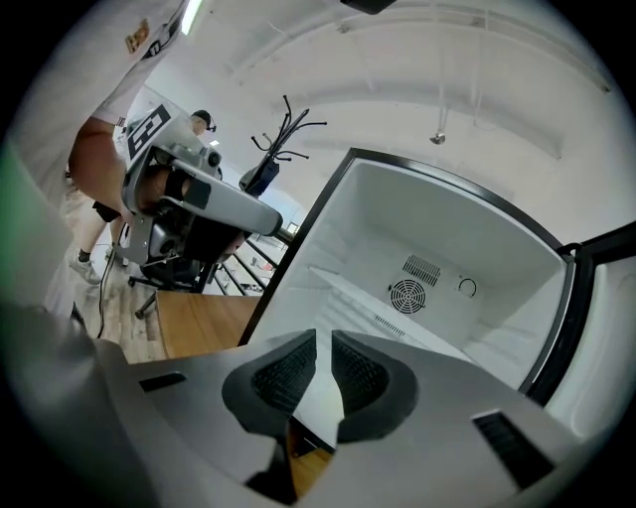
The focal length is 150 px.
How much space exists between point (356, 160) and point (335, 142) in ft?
13.77

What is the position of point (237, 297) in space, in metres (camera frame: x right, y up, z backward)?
(-0.263, -0.141, -0.431)

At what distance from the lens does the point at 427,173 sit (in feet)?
0.60

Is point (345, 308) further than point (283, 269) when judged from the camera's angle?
Yes

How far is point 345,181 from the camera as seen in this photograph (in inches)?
9.36

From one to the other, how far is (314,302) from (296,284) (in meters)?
0.10

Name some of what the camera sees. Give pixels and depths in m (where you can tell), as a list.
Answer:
- shelf (368, 297)
- coat stand (282, 134): 0.701 m
- round fan grille (405, 295): 0.351 m
- small fridge (426, 248): 0.337 m

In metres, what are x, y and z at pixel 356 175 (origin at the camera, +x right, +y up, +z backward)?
(0.064, 0.138, -0.246)

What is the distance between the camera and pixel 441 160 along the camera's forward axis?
2.13 m

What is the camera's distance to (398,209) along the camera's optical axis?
284 millimetres

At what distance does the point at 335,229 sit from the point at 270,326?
0.21m

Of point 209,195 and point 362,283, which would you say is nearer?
point 209,195

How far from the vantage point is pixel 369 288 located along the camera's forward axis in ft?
1.30

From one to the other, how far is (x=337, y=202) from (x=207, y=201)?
0.20 m

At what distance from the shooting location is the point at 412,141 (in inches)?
86.76

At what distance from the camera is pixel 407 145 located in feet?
7.73

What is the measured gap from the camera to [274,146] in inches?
27.17

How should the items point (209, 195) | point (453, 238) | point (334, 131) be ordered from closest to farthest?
point (209, 195) < point (453, 238) < point (334, 131)
